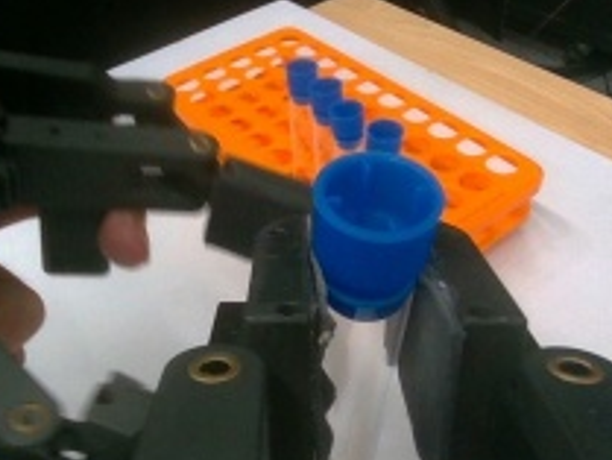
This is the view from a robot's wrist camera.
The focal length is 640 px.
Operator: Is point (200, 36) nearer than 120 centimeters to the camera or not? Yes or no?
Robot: Yes
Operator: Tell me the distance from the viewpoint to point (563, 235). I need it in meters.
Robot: From where the picture was taken, point (563, 235) is about 0.382 meters away.
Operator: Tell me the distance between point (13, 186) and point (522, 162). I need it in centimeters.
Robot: A straight line from point (13, 186) to point (522, 162) would be 28.8 centimeters long.
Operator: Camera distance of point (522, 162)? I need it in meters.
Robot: Point (522, 162) is at a depth of 0.357 meters.
